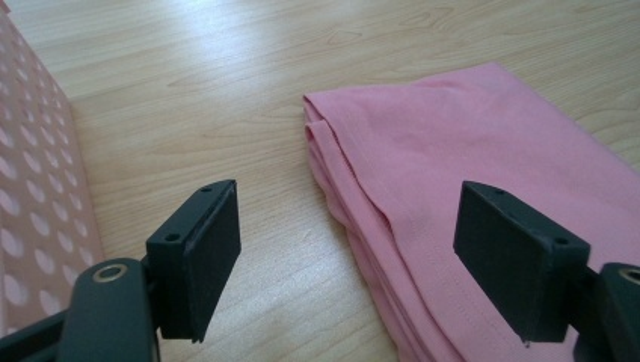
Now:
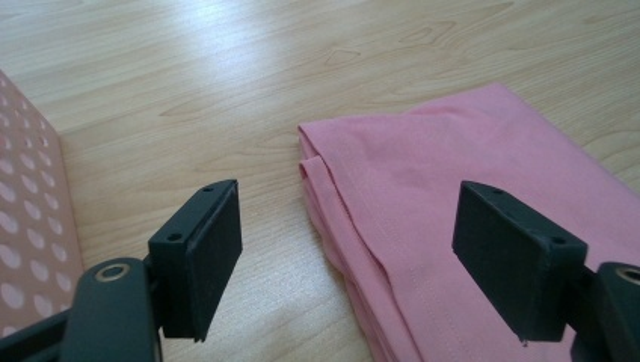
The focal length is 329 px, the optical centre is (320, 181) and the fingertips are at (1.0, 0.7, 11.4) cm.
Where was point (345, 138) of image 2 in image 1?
[349, 106]
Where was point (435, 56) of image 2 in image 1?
[433, 38]
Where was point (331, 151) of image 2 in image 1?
[335, 117]
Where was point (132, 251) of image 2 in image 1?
[143, 207]
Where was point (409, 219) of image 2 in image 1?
[410, 178]
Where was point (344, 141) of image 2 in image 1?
[348, 108]
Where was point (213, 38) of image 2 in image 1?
[218, 16]
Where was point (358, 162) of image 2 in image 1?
[361, 127]
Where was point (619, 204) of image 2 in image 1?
[605, 166]
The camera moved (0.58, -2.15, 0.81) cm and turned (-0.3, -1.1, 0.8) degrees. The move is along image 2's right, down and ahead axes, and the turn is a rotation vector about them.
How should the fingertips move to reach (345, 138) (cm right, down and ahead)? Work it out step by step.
In image 1: (349, 106)
Lens distortion: small
Corrected for the turn = (349, 106) rotated by (0.3, 1.1, -0.8) degrees = (354, 104)
Disparity in y = 104 - 138 = -34 px
Pixels from centre = 104 - 181 = -77 px
Depth = (focal length * move down - pixels from centre * move ahead) / disparity = (329 * (-2.15) - (-77) * 0.81) / (-34) = (-707.35 - (-62.37)) / (-34) = -644.98 / (-34) = 19.0 cm
Right of the camera = (x - centre x) * depth / focal length = (345 - 320) * 19.0 / 329 = 1.4 cm
Down from the camera = (y - centre y) * depth / focal length = (138 - 181) * 19.0 / 329 = -2.5 cm
Offset = (right, down, depth) - fingertips = (1.4, -2.5, 19.0) - (1.0, 0.7, 11.4) = (0.4, -3.2, 7.6) cm
Would closing now pinch that exact spot? no
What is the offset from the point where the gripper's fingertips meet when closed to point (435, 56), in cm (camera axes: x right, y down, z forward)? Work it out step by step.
In image 1: (433, 38)
Lens distortion: small
Corrected for the turn = (433, 38) rotated by (0.3, 1.1, -0.8) degrees = (438, 33)
Disparity in y = 33 - 56 = -23 px
Pixels from centre = 33 - 181 = -148 px
Depth = (focal length * move down - pixels from centre * move ahead) / disparity = (329 * (-2.15) - (-148) * 0.81) / (-23) = (-707.35 - (-119.88)) / (-23) = -587.47 / (-23) = 25.5 cm
Right of the camera = (x - centre x) * depth / focal length = (435 - 320) * 25.5 / 329 = 8.9 cm
Down from the camera = (y - centre y) * depth / focal length = (56 - 181) * 25.5 / 329 = -9.7 cm
Offset = (right, down, depth) - fingertips = (8.9, -9.7, 25.5) - (1.0, 0.7, 11.4) = (7.9, -10.4, 14.1) cm
Would closing now pinch that exact spot? no
